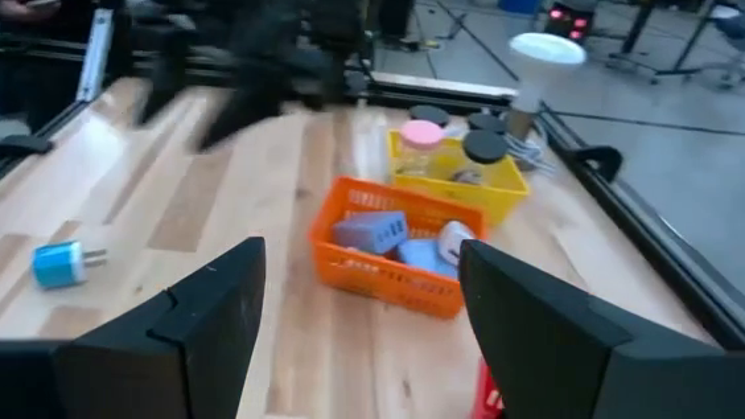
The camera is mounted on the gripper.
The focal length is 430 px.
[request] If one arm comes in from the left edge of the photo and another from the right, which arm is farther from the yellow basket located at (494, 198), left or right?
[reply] left
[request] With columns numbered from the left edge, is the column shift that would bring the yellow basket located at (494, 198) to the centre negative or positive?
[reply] negative
